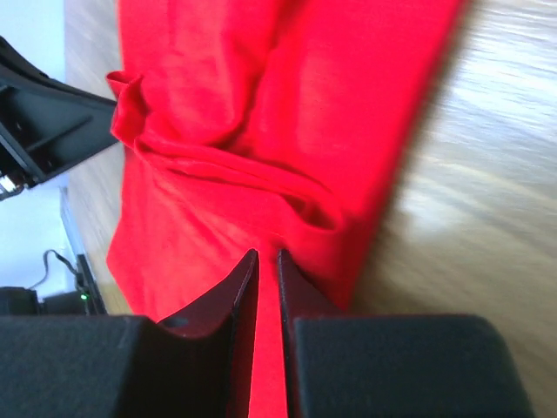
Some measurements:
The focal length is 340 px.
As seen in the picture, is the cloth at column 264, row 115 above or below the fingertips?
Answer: Above
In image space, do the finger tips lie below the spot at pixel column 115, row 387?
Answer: No
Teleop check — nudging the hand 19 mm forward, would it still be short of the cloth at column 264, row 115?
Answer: Yes
